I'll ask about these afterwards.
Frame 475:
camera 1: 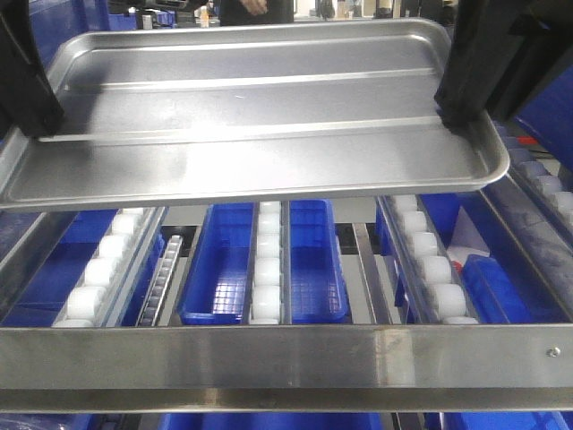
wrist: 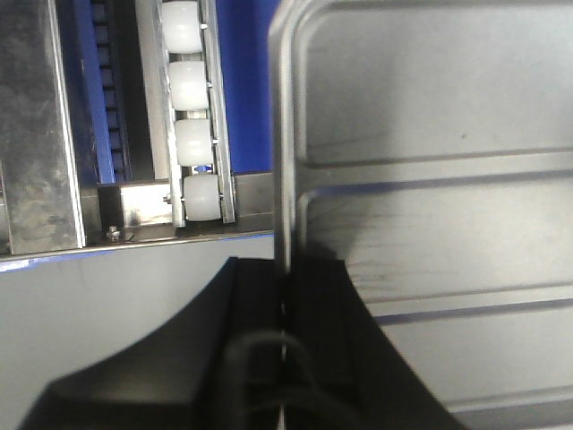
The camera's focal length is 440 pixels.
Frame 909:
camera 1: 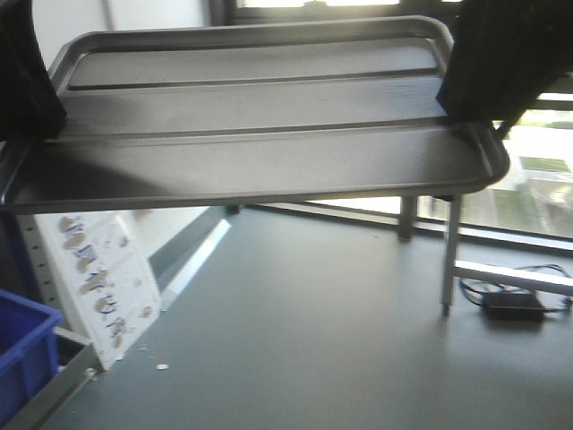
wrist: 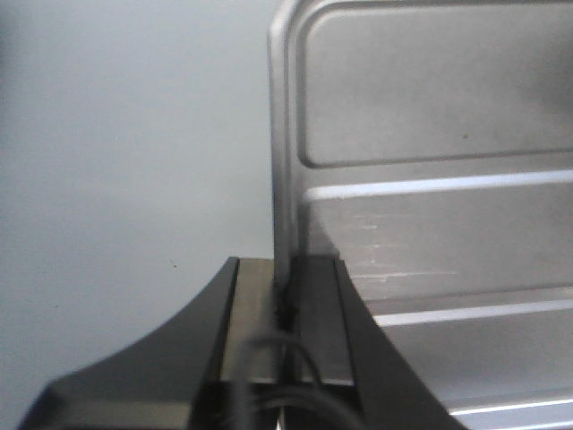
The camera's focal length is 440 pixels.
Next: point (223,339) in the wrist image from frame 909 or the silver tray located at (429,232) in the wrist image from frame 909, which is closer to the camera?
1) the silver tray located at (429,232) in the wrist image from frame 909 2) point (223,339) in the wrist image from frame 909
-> 2
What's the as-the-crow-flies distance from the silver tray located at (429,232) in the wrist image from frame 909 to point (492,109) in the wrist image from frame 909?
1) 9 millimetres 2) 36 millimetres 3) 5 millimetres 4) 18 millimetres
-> 2
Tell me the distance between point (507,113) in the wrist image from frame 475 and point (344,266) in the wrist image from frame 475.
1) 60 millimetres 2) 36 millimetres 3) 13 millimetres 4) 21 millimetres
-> 1
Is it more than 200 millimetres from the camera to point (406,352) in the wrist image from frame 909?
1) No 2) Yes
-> 1
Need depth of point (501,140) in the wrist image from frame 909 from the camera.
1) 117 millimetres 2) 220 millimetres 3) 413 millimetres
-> 1
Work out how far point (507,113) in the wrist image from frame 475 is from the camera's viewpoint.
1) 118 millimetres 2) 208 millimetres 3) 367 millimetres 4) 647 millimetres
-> 1
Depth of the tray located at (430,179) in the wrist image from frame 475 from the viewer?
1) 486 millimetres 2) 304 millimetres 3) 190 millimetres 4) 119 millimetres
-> 4
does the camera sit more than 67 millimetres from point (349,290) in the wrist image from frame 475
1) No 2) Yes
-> 2
